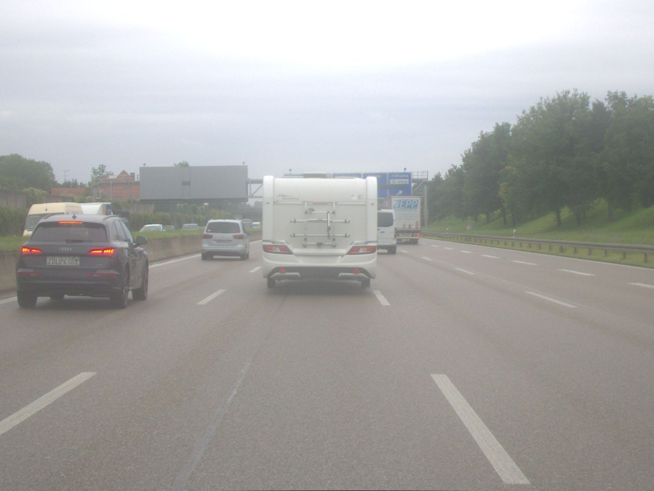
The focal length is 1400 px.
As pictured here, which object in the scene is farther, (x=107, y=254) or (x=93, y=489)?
(x=107, y=254)

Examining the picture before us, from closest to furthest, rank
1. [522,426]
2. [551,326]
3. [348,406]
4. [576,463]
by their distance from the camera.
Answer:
[576,463]
[522,426]
[348,406]
[551,326]

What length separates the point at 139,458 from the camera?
9237mm

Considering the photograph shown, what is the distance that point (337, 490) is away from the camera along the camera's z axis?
26.6 feet

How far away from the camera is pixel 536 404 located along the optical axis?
1214cm

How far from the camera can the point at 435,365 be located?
50.0 feet

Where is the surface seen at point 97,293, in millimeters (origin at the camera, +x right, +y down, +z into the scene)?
(-3602, 746, 22050)

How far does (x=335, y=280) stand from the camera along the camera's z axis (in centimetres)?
3153

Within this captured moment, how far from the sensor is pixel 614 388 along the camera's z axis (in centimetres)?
1331

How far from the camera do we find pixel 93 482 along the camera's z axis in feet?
27.3

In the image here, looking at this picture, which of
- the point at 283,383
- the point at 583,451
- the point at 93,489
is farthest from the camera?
the point at 283,383

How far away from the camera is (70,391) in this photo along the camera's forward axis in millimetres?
12568

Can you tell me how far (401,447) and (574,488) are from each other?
66.8 inches

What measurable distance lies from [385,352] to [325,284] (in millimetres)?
14680

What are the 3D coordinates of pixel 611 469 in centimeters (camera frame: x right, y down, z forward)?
(182, 143, 895)

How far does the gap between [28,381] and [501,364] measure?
5247 mm

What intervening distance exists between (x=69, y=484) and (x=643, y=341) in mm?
12021

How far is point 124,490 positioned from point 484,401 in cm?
492

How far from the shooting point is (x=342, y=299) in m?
28.4

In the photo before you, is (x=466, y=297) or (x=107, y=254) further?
(x=466, y=297)

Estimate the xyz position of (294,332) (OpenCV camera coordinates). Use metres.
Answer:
(-0.45, 1.21, 19.79)

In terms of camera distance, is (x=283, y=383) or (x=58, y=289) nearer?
(x=283, y=383)

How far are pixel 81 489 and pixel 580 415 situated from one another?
4911 millimetres
